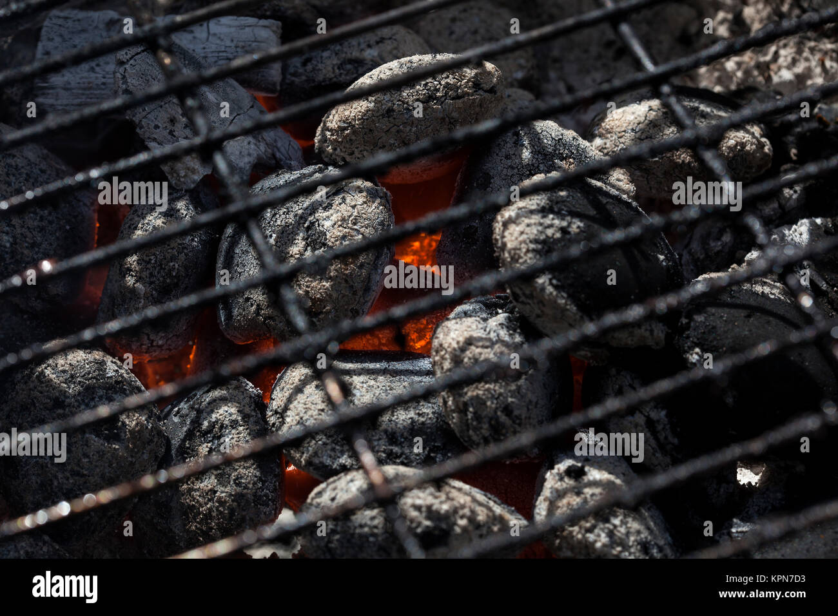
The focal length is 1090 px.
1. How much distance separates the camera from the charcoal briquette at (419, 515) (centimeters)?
Close to 30.3 centimeters.
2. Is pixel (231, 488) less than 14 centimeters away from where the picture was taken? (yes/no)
No.
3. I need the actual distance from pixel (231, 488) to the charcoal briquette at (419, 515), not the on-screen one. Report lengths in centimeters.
Estimated: 7.7 centimeters.
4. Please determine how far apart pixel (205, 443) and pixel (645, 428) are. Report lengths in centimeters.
Roughly 14.4 centimeters.
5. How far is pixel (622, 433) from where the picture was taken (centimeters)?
Looks like 34.3 centimeters.
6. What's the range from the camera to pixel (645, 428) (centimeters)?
Looks like 34.1 centimeters.
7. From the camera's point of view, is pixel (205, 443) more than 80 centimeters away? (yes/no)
No.
